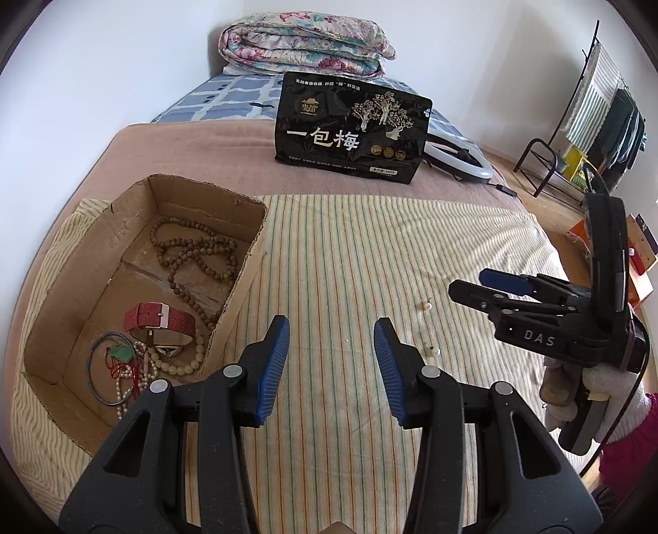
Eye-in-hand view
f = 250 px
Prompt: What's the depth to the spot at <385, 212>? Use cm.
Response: Approx. 34.2cm.

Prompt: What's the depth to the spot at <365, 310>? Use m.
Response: Approx. 0.245m.

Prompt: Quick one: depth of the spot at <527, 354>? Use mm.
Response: Approx. 237mm.

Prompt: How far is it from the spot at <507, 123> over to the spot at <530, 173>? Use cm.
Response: Approx. 49.9cm.

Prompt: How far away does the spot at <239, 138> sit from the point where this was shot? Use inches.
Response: Approx. 16.6in.

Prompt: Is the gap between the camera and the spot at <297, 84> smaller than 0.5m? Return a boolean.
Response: True

